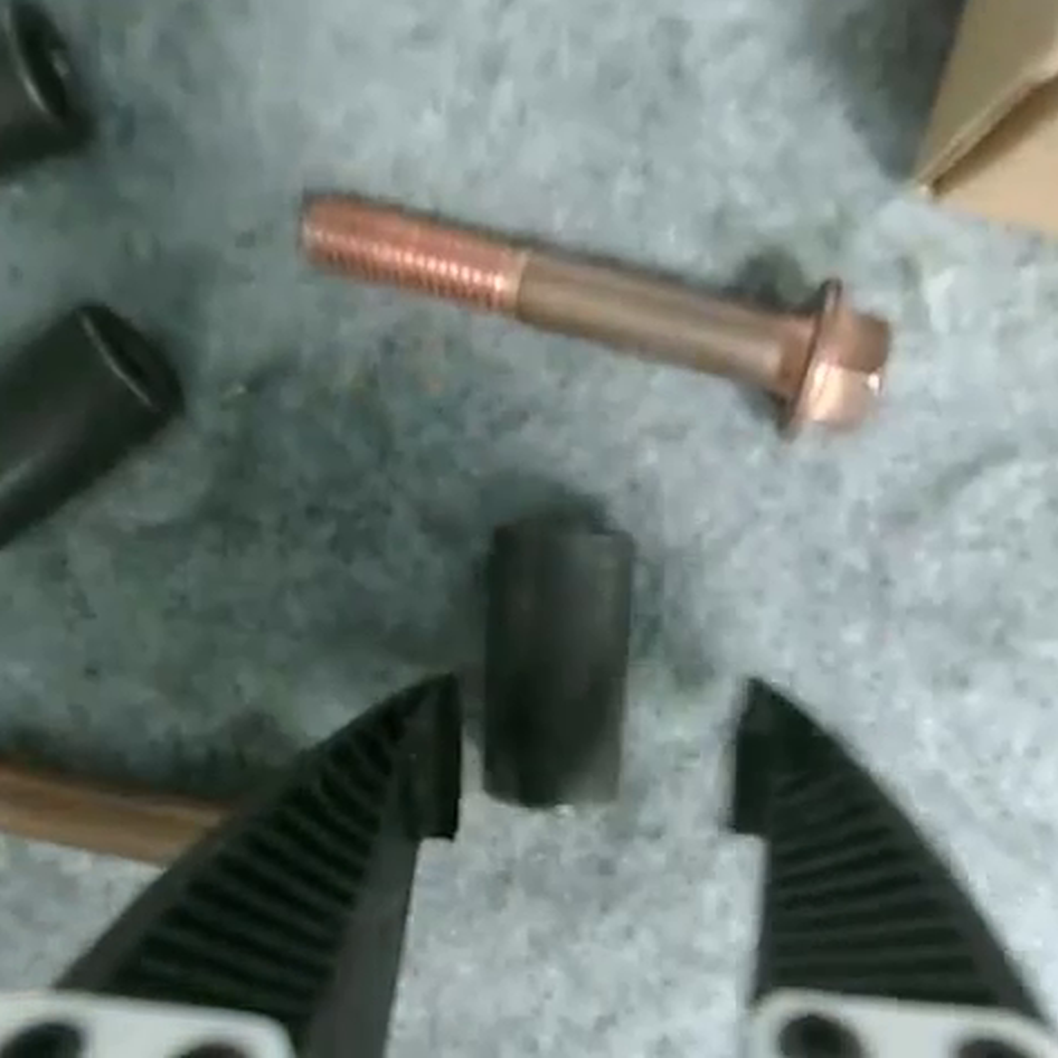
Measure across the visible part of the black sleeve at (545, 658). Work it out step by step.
Actual span ≈ 1.8 cm
Endpoints: (483, 656), (626, 661)
Span in pixels = √((626 - 483)² + (661 - 656)²) = 143 px
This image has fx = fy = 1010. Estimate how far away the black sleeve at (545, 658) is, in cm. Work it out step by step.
Distance = focal length · actual span / span in pixels = 1010 · 1.8 / 143 = 12.7 cm
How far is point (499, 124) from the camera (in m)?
0.13
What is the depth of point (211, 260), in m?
0.13
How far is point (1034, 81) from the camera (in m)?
0.09
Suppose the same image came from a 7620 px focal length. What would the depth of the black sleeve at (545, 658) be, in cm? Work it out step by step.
Distance = focal length · actual span / span in pixels = 7620 · 1.8 / 143 = 95.9 cm
